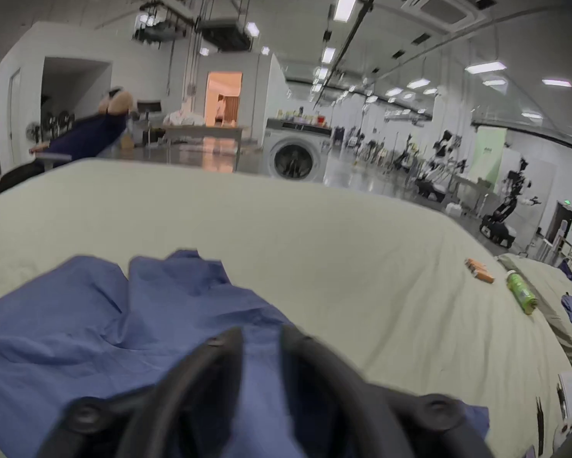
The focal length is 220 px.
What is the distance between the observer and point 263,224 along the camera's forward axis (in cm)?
48.3

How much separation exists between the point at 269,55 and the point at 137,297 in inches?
287.49

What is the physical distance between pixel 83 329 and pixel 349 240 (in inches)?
19.79

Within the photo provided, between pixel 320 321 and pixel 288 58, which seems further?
pixel 288 58

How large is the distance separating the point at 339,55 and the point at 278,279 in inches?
320.71

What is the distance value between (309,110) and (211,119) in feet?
10.815

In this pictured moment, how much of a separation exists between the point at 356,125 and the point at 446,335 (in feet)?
25.888

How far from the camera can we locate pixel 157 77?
181.58 inches

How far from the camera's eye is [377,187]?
13.198ft

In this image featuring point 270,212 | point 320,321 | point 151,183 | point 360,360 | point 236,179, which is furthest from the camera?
point 236,179

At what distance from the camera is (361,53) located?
581.9cm

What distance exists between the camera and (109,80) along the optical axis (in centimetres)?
316.3

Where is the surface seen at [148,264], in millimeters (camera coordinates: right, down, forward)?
(-186, 49, 254)

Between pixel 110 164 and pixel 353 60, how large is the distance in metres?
8.330

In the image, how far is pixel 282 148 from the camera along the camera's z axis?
6.236 ft

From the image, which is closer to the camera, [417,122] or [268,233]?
[268,233]

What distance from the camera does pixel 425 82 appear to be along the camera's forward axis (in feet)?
19.017

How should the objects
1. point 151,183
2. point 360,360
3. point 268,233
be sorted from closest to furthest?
point 360,360 → point 268,233 → point 151,183

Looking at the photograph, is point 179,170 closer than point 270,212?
No

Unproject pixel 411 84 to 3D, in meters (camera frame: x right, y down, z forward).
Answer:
(4.674, -5.207, 6.010)

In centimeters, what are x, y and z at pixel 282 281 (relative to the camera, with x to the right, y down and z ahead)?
(-0.5, 7.9, 32.3)

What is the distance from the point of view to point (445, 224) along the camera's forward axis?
2.514ft

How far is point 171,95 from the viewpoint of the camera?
5.103 meters
